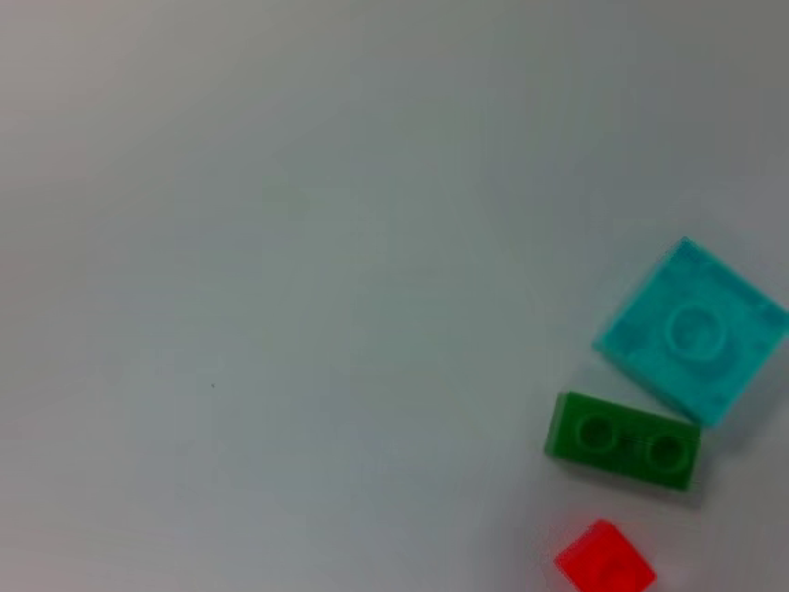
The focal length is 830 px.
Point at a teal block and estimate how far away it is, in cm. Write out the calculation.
Location: (693, 331)
Edges: (651, 392), (739, 276)
Apparent size = √((739 - 651)² + (392 - 276)²) = 146 px
Physical size ≈ 3.4 cm
Depth = focal length × physical size / apparent size = 830 × 3.4 / 146 = 19.3 cm
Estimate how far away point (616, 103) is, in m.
0.212
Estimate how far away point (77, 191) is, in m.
0.213
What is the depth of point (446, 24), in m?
0.215
